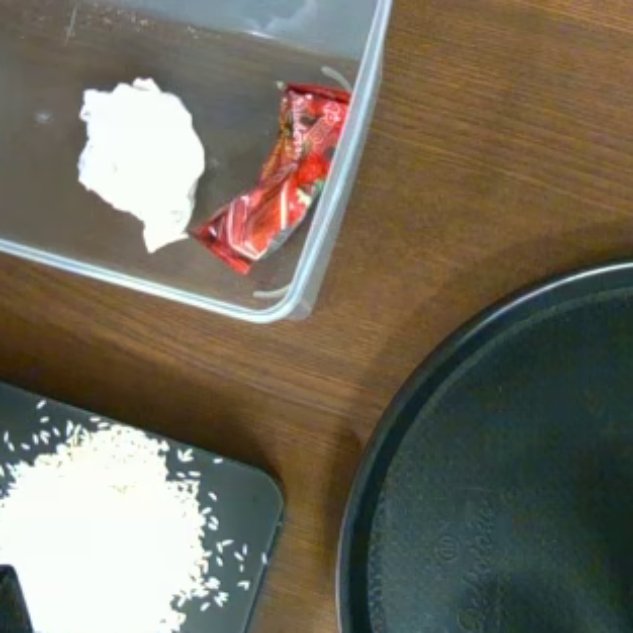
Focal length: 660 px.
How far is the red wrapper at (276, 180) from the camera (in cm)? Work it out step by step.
Real span ≈ 11.7 cm
Edges: (224, 260), (336, 89)
Span in the image = √((336 − 224)² + (260 − 89)²) = 204 px
Distance from the camera = focal length × real span ÷ span in the image = 660 × 11.7 ÷ 204 = 37.9 cm
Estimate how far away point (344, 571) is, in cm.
37.0
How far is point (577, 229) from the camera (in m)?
0.384
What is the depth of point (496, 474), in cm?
37.7
